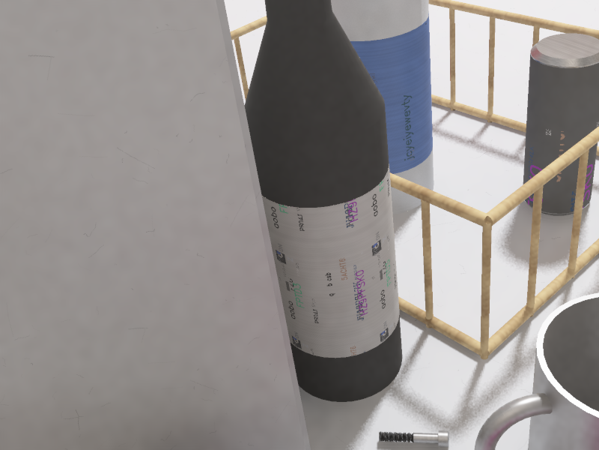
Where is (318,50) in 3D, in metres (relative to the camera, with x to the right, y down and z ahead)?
(0.009, -0.082, 0.349)

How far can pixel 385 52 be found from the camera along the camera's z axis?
21.12 inches

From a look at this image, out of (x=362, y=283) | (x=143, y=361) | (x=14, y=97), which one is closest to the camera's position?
(x=14, y=97)

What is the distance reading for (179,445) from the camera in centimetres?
33.9

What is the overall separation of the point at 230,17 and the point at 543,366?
0.82 m

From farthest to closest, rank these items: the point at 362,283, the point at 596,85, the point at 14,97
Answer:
the point at 596,85 → the point at 362,283 → the point at 14,97

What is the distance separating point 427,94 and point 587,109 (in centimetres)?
11.9

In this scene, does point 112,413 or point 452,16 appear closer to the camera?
point 112,413

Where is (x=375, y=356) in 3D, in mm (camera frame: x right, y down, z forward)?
(46, 80, 450)

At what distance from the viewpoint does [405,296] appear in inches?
21.16

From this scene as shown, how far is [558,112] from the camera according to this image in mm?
535

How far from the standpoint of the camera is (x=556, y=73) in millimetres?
518

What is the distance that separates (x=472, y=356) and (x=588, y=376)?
0.08 meters

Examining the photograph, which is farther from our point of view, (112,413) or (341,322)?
(341,322)

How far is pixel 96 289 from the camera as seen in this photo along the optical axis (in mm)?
280

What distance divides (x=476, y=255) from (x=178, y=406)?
1.014ft

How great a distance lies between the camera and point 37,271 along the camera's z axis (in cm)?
26.8

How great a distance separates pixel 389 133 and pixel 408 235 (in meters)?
0.08

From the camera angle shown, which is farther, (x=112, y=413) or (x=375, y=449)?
(x=375, y=449)

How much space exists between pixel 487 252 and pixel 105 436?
0.23m

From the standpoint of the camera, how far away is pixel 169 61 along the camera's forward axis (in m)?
0.24

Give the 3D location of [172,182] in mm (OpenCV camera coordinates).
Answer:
(-46, -15, 266)

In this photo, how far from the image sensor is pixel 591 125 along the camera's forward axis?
542mm
